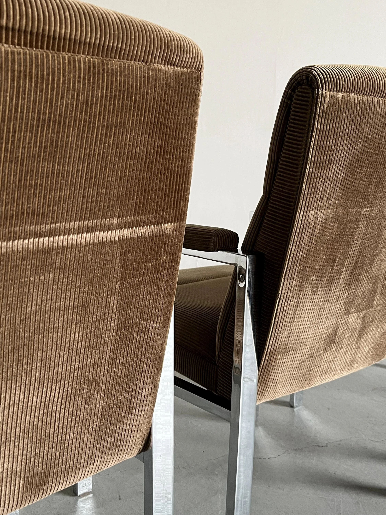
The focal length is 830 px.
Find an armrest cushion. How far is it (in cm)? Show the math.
Pixel: (210, 238)
Edges: (185, 236), (238, 241)
Size in pixels = sqrt((238 - 185)**2 + (241 - 236)**2) = 53 px
True size ~ 8.6 cm
Depth = focal length * true size / size in pixels = 830 * 8.6 / 53 = 134.7 cm
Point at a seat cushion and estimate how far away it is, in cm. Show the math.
Pixel: (199, 320)
Edges: (193, 379), (205, 267)
Size in pixels = sqrt((205 - 193)**2 + (379 - 267)**2) = 113 px
True size ~ 20.6 cm
Depth = focal length * true size / size in pixels = 830 * 20.6 / 113 = 151.3 cm
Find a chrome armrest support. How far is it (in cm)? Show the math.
Pixel: (219, 256)
Edges: (182, 251), (246, 260)
Size in pixels = sqrt((246 - 182)**2 + (260 - 251)**2) = 65 px
True size ~ 10.3 cm
Depth = focal length * true size / size in pixels = 830 * 10.3 / 65 = 131.5 cm
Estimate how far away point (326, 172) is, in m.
1.214
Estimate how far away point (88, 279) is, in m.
1.019
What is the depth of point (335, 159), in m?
1.213
